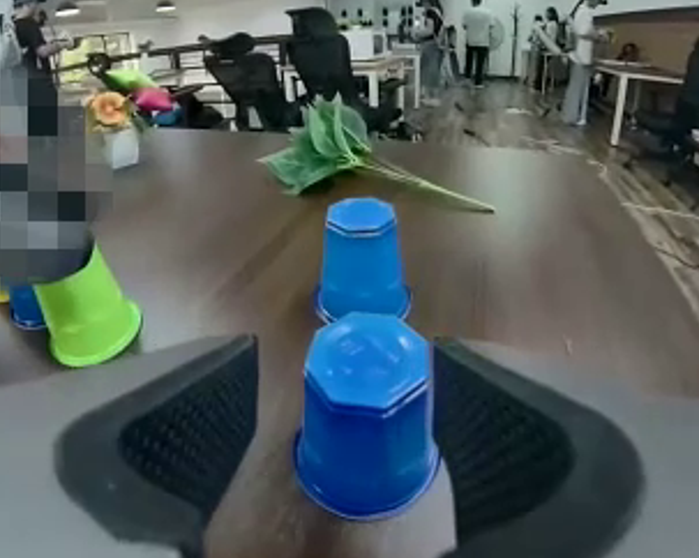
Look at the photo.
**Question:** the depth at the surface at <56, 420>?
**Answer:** About 0.047 metres

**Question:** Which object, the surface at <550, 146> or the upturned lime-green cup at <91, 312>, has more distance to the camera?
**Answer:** The surface at <550, 146>

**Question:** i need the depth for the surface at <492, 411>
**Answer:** About 0.082 metres

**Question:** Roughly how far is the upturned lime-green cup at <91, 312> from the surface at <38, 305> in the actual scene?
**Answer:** About 0.083 metres

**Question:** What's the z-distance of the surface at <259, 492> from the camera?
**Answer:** About 0.169 metres

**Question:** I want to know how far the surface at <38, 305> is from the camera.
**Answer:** About 0.236 metres

